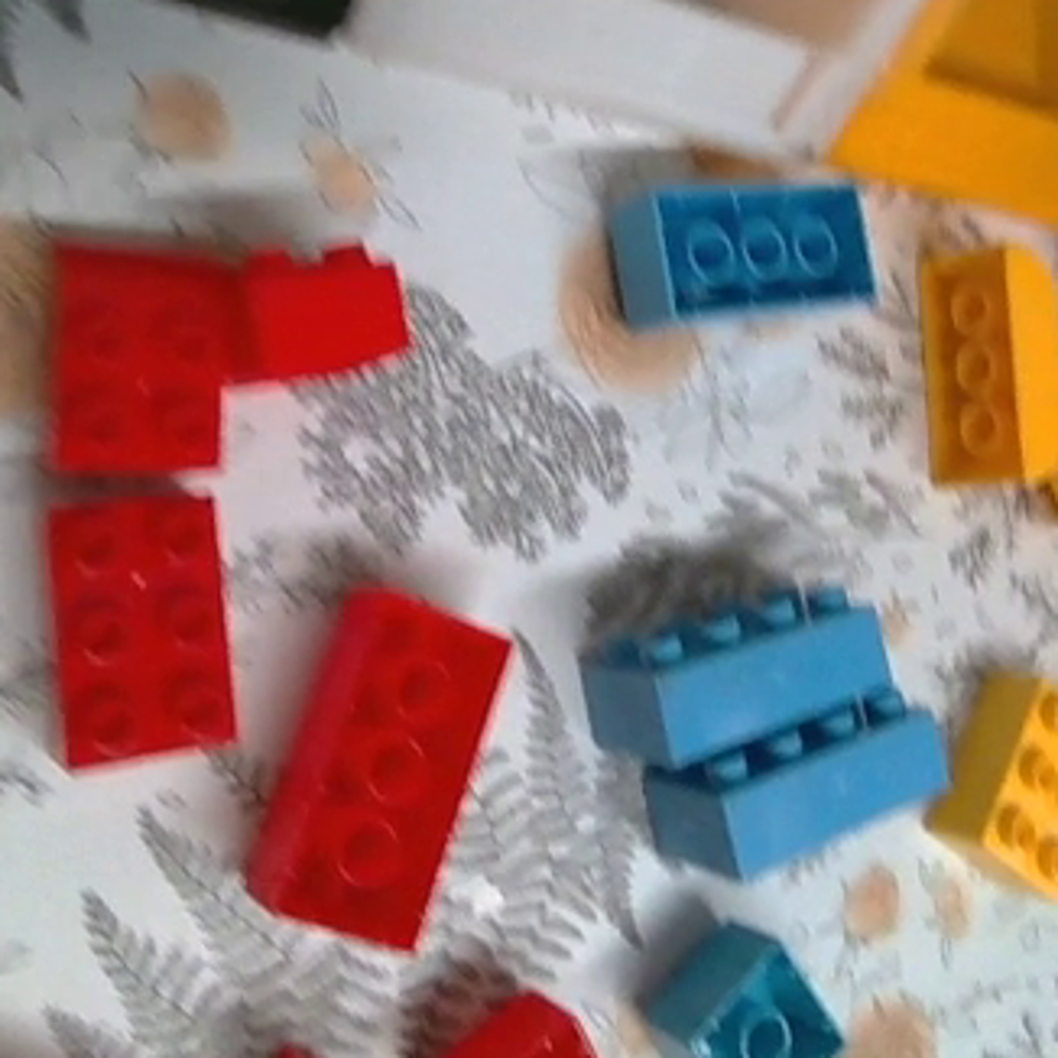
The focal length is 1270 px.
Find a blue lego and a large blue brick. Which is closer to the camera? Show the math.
Blue lego: at (702, 251), depth ~ 30.5 cm
Large blue brick: at (683, 692), depth ~ 26.7 cm
Depths: 26.7 < 30.5
Closer to the camera: large blue brick
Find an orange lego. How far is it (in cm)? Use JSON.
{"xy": [1033, 757], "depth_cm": 32.0}
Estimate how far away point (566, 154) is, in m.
0.311
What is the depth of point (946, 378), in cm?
35.1
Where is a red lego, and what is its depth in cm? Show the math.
Location: (358, 829)
Opposite edges: (325, 925), (428, 604)
Size in the image = sqrt((428 - 325)**2 + (925 - 604)**2) = 337 px
Real size ~ 6.3 cm
Depth = focal length * real size / size in the image = 1270 * 6.3 / 337 = 23.7 cm
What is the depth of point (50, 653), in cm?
24.3
